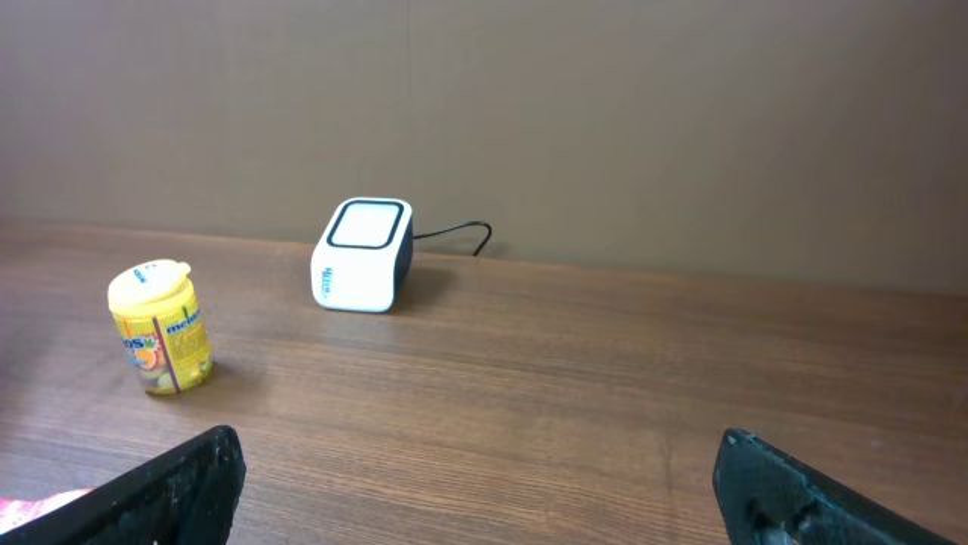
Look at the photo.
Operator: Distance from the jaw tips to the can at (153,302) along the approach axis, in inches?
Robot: Approximately 9.7 inches.
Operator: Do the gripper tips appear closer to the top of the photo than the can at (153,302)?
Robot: No.
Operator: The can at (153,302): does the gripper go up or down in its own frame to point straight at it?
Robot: Down.
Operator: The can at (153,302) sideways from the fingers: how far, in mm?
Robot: Left: 244 millimetres.
